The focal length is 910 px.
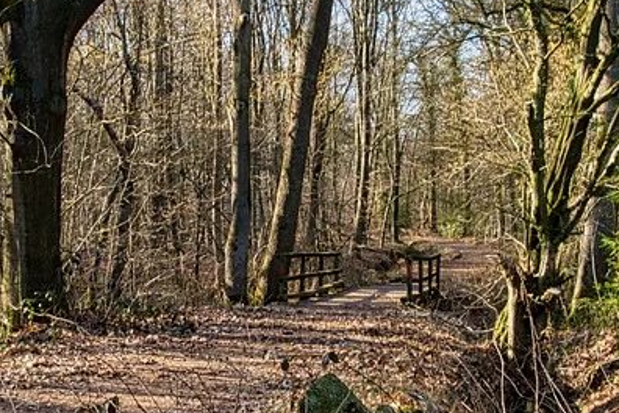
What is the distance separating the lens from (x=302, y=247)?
97.2 feet

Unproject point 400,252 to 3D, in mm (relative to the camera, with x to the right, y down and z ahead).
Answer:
(3024, 1558, 30379)

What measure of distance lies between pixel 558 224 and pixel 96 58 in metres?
11.1

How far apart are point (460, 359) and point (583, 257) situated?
403 inches

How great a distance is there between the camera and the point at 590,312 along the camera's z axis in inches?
562

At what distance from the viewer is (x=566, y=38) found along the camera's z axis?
10.4m

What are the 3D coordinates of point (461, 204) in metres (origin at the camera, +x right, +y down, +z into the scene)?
(6.85, -0.07, 41.45)

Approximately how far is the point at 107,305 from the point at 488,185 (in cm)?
1915

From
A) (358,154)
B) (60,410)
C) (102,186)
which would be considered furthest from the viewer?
(358,154)

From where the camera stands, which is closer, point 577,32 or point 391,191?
point 577,32

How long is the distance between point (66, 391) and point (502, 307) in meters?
4.39

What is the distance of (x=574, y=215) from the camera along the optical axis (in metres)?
10.1

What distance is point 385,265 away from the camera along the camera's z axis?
29.2m

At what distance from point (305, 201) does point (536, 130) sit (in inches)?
887

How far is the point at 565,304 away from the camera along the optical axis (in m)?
13.2

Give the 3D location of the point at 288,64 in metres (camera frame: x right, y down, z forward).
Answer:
(-0.71, -4.58, 29.95)

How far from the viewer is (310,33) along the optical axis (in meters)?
16.8

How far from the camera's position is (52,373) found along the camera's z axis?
9.20 meters

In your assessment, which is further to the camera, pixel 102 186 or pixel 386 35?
pixel 386 35

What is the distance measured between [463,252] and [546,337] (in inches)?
989

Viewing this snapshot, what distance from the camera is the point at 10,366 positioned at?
960cm

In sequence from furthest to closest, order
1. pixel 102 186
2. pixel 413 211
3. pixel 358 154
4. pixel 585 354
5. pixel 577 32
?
pixel 413 211 → pixel 358 154 → pixel 102 186 → pixel 585 354 → pixel 577 32
